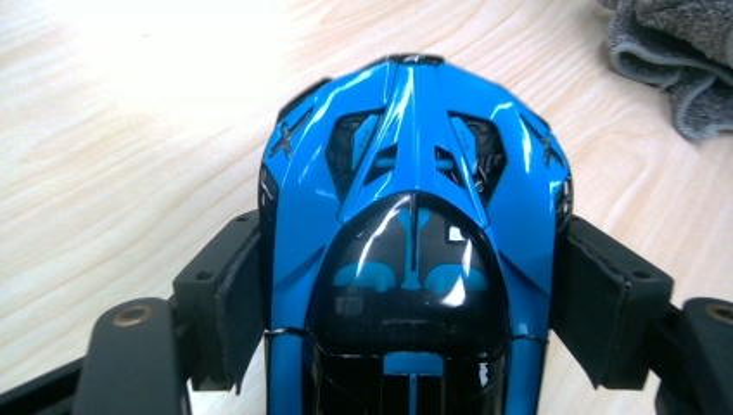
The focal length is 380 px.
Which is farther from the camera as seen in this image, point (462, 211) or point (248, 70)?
point (248, 70)

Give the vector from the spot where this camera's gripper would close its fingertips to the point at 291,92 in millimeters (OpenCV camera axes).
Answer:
(-49, -68, 83)

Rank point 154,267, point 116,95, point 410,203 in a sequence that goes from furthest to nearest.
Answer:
point 116,95
point 154,267
point 410,203

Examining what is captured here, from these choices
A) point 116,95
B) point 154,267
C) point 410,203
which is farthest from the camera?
point 116,95

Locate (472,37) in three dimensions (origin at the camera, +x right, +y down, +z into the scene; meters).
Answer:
(0.067, -0.108, 0.237)

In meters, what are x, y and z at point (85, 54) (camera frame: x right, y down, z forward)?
(-0.145, -0.079, 0.192)

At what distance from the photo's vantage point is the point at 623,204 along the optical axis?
0.19 m

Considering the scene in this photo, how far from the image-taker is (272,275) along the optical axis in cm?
7.4

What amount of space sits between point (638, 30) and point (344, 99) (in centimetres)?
22.8

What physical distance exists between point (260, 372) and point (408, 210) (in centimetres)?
8.8

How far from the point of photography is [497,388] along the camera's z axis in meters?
0.07

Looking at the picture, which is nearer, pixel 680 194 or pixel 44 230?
pixel 44 230

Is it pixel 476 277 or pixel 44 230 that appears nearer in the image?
pixel 476 277

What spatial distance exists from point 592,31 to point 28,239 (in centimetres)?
33.6

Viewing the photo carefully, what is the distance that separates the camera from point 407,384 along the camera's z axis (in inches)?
2.68

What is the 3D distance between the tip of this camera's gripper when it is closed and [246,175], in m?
0.09

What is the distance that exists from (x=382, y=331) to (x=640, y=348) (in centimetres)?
4.6

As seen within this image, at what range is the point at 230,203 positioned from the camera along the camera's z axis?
16.4 centimetres

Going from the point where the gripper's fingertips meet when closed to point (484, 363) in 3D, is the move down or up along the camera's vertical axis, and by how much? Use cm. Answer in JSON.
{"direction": "down", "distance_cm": 2.2}

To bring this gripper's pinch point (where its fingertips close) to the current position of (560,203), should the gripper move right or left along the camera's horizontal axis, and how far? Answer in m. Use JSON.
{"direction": "right", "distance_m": 0.028}

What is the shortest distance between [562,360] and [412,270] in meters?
0.12

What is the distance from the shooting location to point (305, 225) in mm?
73

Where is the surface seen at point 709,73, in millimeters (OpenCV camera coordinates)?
(191, -75, 208)

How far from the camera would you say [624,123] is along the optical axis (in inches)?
8.58

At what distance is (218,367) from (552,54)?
259mm

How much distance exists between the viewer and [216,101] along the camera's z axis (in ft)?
0.62

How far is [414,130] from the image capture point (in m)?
0.07
